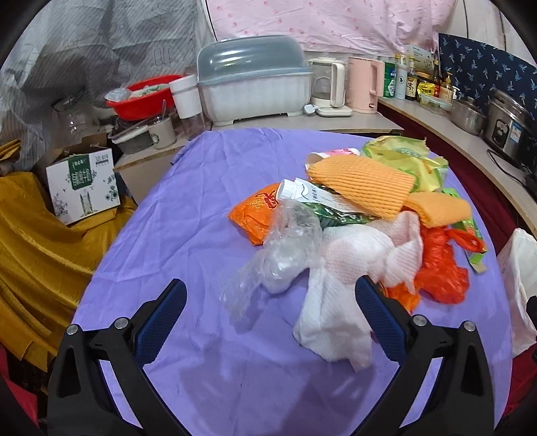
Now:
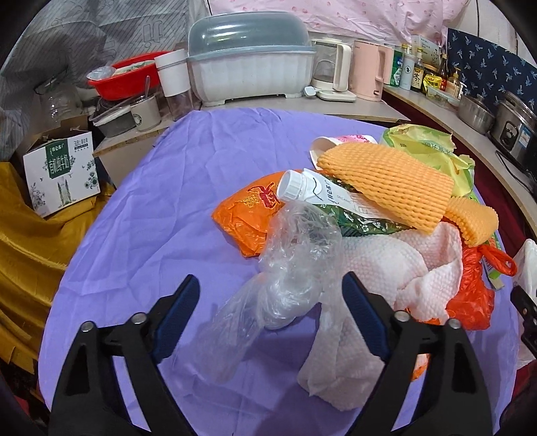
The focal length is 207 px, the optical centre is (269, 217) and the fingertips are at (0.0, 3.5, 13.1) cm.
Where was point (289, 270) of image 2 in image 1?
[283, 244]
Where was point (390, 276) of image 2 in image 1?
[361, 253]
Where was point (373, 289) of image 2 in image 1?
[347, 263]
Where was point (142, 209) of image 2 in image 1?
[169, 213]
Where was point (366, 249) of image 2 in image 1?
[343, 234]
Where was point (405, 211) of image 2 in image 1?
[372, 204]
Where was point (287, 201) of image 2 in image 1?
[282, 200]
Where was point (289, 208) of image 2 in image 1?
[282, 205]
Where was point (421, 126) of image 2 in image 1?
[397, 137]
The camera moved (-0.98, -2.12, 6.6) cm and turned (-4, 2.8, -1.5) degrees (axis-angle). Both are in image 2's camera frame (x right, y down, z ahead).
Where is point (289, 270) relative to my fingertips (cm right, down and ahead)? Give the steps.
Same point in image 1: (283, 244)
Lens distortion: small
Corrected for the turn = (283, 244) rotated by (4, -2.8, 1.5) degrees = (272, 230)
Disparity in y = 230 - 270 = -40 px
Pixels from centre = 230 - 217 = 13 px
Depth = (focal length * move down - pixels from centre * move ahead) / disparity = (207 * (-2.12) - 13 * 6.6) / (-40) = (-438.84 - 85.8) / (-40) = -524.64 / (-40) = 13.1 cm
Right of the camera = (x - centre x) * depth / focal length = (289 - 269) * 13.1 / 207 = 1.3 cm
Down from the camera = (y - centre y) * depth / focal length = (270 - 217) * 13.1 / 207 = 3.4 cm
From the fingertips = (right, down, depth) - fingertips = (1.3, 3.4, 13.1) - (0.0, 3.5, 13.1) = (1.3, -0.1, 0.0) cm
Would the fingertips close on that exact spot? yes
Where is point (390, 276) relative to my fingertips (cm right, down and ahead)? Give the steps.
Same point in image 1: (361, 253)
Lens distortion: too large to triangulate
Estimated depth ≈ 13.6 cm
Right of the camera ≈ 9.4 cm
Down from the camera ≈ 4.6 cm
From the fingertips = (right, down, depth) - fingertips = (9.4, 4.6, 13.6) - (0.0, 3.5, 13.1) = (9.4, 1.1, 0.5) cm
Would the fingertips close on that exact spot? no
